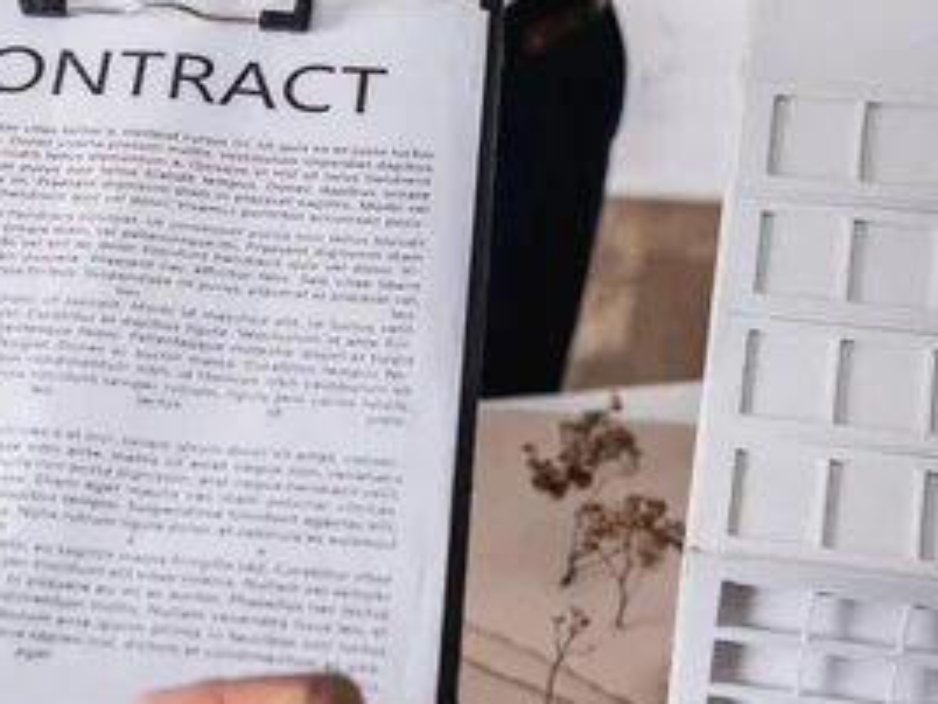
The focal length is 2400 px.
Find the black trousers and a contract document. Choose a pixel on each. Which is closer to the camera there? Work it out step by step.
Black trousers: at (547, 201), depth ≈ 136.3 cm
Contract document: at (92, 390), depth ≈ 73.4 cm
Compare the depths: 73.4 < 136.3
Closer: contract document
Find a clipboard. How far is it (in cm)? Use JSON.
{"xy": [64, 8], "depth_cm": 80.0}
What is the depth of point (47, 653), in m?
0.69
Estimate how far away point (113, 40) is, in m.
0.80
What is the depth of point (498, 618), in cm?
104.6
